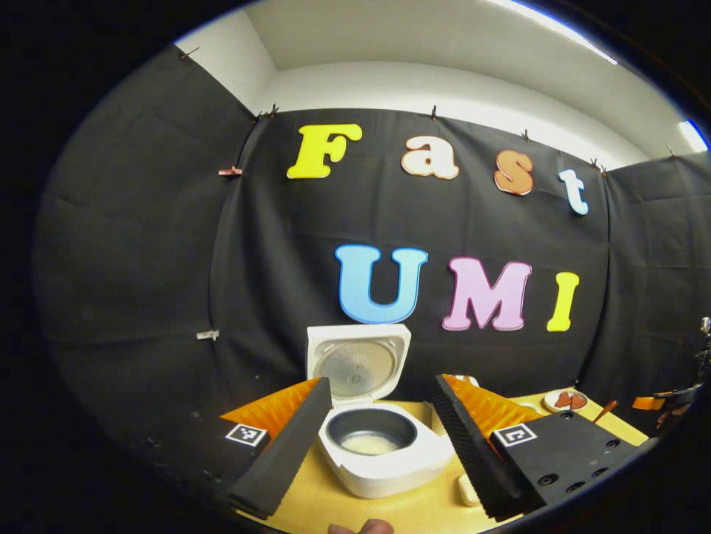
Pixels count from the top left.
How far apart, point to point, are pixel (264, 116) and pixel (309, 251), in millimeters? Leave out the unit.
839
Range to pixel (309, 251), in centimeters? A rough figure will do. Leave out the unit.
87
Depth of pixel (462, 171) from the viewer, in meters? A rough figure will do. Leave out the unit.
0.82
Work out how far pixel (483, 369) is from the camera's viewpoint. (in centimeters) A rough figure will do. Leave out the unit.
77
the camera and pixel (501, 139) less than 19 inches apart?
no
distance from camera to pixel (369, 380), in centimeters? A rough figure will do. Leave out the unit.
54
